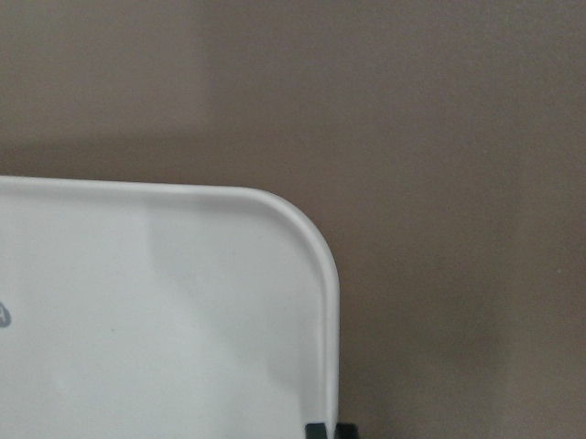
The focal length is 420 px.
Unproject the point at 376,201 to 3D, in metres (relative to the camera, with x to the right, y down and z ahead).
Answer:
(0.035, -0.007, 0.180)

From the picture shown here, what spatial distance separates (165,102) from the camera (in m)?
0.204

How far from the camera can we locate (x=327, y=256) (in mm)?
179

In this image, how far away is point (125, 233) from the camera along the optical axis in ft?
0.655

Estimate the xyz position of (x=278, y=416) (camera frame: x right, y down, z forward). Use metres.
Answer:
(-0.007, 0.089, 0.190)

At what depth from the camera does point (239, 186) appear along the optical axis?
198 mm

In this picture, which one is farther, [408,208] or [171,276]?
[171,276]

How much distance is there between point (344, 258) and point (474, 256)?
0.053m

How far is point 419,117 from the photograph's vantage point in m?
0.170

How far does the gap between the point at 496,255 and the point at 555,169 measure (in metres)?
0.039

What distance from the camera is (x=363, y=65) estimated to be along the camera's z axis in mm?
173

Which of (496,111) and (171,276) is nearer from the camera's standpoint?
(496,111)

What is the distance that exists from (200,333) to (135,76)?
12.8 centimetres

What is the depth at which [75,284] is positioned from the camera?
209mm

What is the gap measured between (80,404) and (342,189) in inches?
6.87

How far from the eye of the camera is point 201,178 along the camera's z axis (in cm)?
20.4

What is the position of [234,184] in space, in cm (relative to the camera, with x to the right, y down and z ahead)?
(-2.8, -1.6, 19.9)

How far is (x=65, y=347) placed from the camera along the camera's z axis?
21.5 centimetres

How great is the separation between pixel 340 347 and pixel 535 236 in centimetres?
9.5

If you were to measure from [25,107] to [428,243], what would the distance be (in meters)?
0.224
